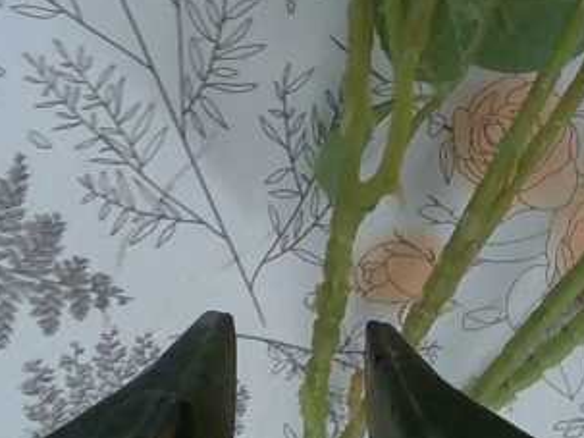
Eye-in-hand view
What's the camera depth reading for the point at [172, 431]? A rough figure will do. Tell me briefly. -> Its depth is about 3 in.
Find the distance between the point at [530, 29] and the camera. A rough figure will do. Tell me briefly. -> That's 6 in.
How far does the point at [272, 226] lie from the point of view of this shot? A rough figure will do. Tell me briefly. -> Depth: 7 in.
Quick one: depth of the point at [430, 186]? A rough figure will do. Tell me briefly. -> Maybe 7 in.
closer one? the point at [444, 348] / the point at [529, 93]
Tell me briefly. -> The point at [529, 93], I think.
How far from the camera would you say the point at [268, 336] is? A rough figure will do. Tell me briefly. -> That's 7 in.
